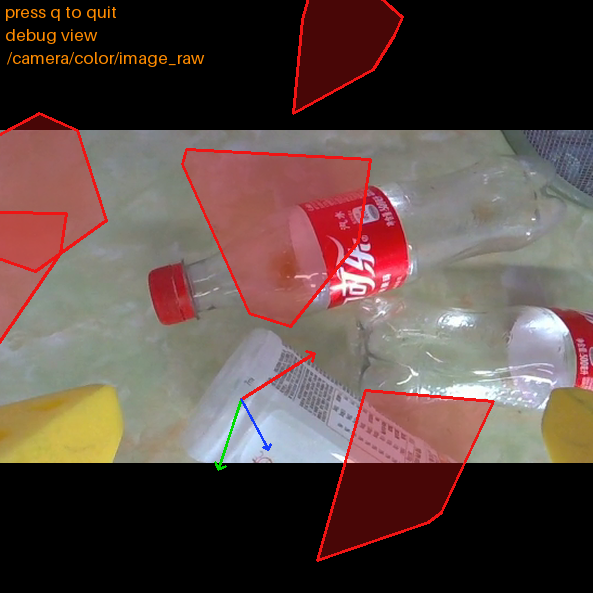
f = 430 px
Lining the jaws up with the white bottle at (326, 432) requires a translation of 0 inches left and 4 inches down.
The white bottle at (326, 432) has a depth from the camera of 8 inches.
